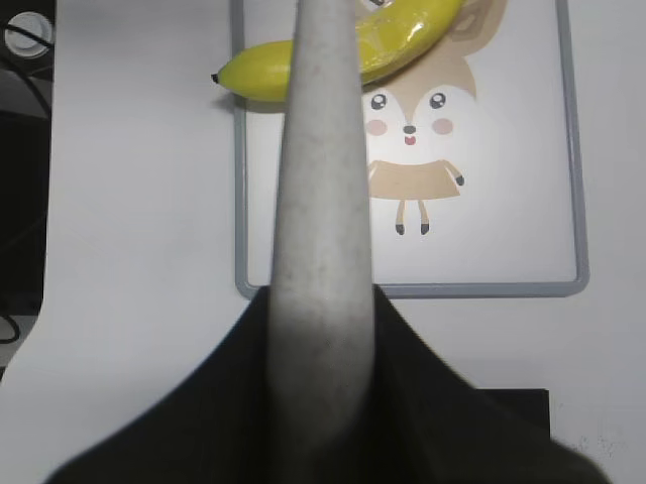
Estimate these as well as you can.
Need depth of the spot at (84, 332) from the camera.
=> Measured from the camera, the spot at (84, 332) is 0.313 m away.
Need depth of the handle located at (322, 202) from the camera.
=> Measured from the camera, the handle located at (322, 202) is 0.089 m away.
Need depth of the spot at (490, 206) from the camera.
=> Measured from the camera, the spot at (490, 206) is 0.312 m away.
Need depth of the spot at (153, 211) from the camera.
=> Measured from the camera, the spot at (153, 211) is 0.319 m away.
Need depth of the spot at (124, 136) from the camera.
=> Measured from the camera, the spot at (124, 136) is 0.324 m away.
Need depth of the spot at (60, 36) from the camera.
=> Measured from the camera, the spot at (60, 36) is 0.330 m away.
